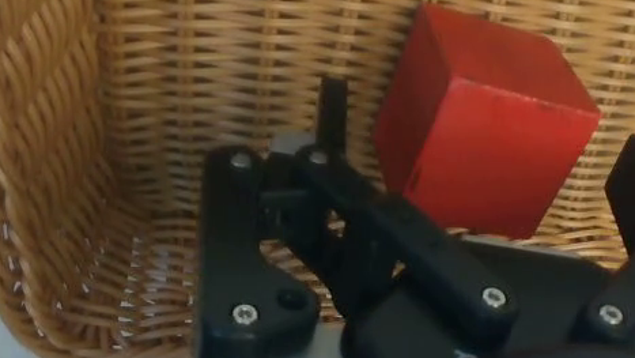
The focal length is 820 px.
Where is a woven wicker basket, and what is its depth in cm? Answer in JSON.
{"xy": [128, 37], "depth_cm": 26.4}
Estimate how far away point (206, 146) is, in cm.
29.0
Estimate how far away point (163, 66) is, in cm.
27.1
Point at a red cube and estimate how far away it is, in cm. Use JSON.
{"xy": [487, 119], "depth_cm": 23.9}
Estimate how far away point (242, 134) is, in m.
0.290
